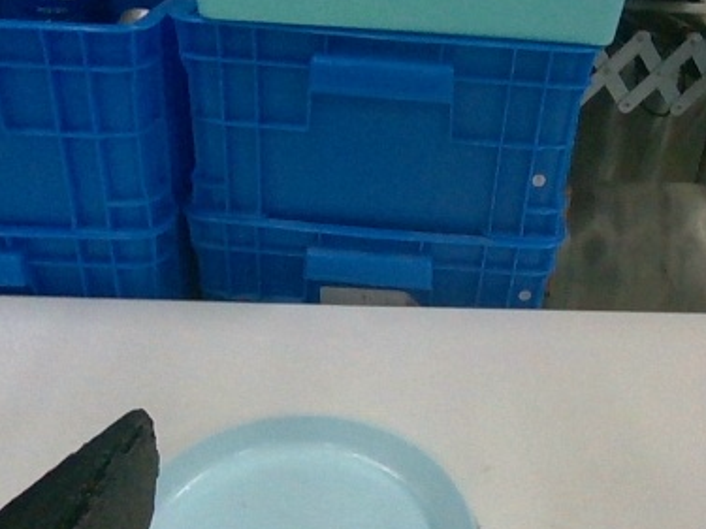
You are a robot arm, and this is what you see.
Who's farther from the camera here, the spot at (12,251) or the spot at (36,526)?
the spot at (12,251)

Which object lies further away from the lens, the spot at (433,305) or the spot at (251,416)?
the spot at (433,305)

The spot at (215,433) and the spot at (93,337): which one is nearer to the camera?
the spot at (215,433)

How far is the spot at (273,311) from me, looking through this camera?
about 59.6 cm

